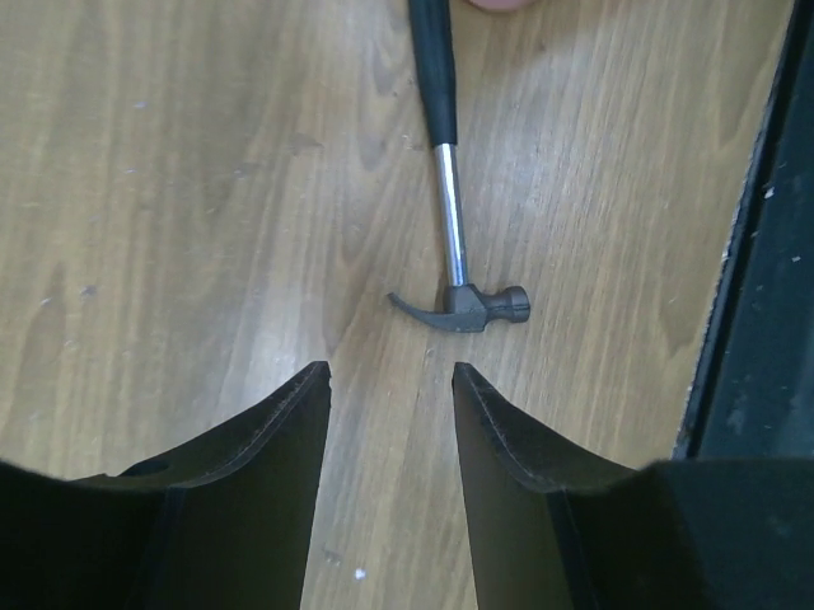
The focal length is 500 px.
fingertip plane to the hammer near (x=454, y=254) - 87 millimeters.
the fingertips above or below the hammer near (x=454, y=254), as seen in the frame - Below.
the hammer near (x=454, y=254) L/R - Right.
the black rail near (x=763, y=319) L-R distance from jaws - Right: 188 millimeters.
